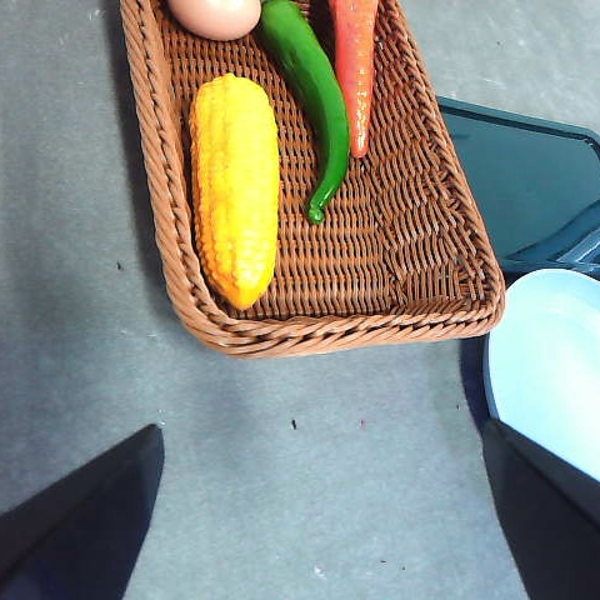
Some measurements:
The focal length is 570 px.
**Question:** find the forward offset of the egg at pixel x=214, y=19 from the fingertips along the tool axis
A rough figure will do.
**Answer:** 29 centimetres along the approach axis.

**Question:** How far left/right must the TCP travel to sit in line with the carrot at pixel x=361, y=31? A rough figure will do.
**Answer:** 2 centimetres right, more or less.

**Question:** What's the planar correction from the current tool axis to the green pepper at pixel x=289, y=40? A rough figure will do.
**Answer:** It's 2 centimetres left and 10 centimetres up in the gripper's frame.

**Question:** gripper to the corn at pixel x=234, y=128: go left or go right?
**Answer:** For the corn at pixel x=234, y=128, it's left.

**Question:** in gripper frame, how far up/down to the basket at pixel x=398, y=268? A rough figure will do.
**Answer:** The TCP, moving up or down in the end effector's frame to center on the basket at pixel x=398, y=268, needs to go 4 centimetres down.

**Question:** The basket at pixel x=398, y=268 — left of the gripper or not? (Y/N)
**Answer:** N.

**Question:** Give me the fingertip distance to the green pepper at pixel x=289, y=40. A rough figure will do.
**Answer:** That's about 32 centimetres.

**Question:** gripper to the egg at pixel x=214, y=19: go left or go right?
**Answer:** Easy: left.

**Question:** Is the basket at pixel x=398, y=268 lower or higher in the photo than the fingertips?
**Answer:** In the photo, the basket at pixel x=398, y=268 appears higher than the fingertips.

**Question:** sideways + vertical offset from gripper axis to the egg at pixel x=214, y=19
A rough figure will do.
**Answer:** The alignment correction needed for the egg at pixel x=214, y=19 in gripper coordinates is 7 centimetres left and 11 centimetres up.

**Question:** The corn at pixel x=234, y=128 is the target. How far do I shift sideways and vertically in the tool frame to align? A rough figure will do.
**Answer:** To center the corn at pixel x=234, y=128 on the tool axis, the gripper moves 5 centimetres left and 5 centimetres up.

